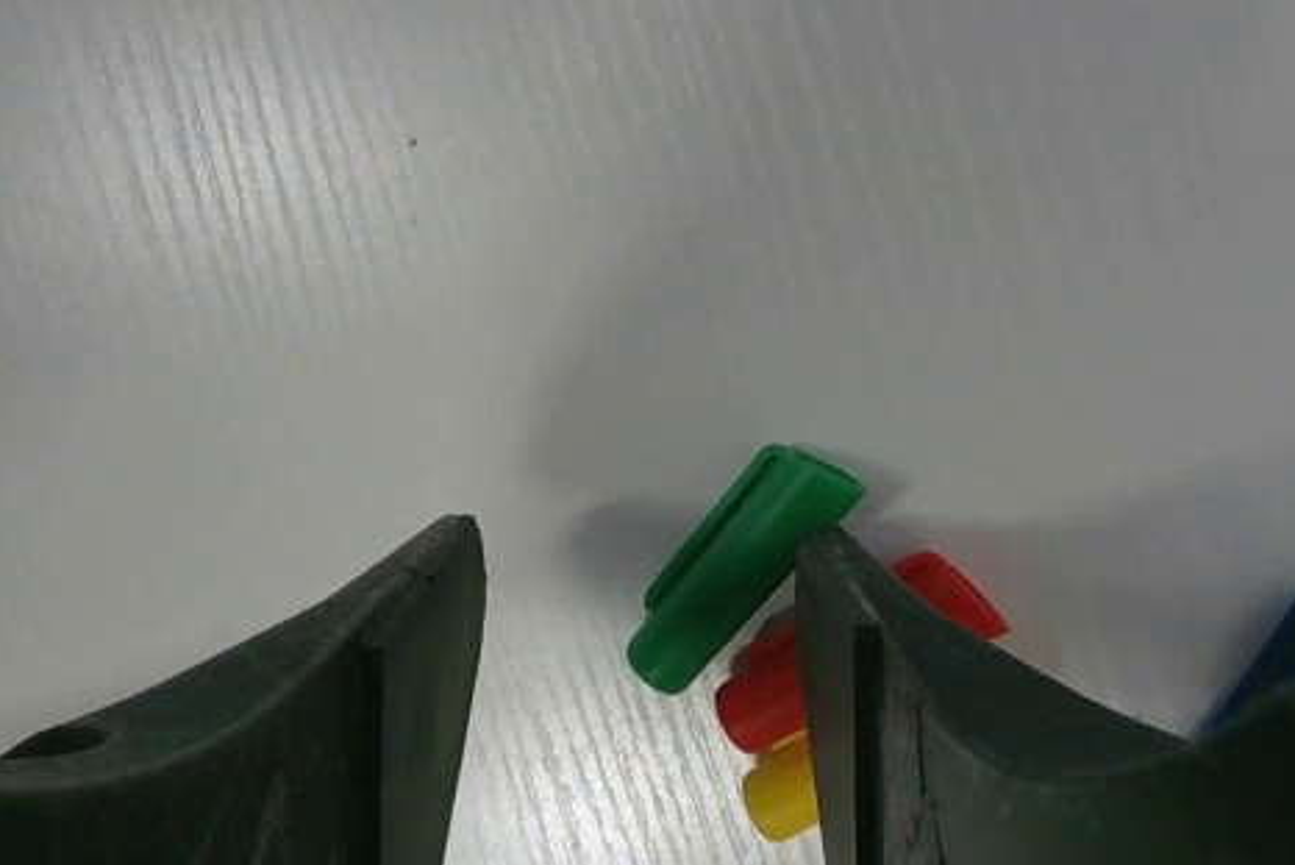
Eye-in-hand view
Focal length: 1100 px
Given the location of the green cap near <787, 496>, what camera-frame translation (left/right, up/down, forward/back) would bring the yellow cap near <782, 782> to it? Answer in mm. right 0 mm, up 42 mm and back 6 mm
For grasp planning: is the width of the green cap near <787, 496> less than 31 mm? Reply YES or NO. YES
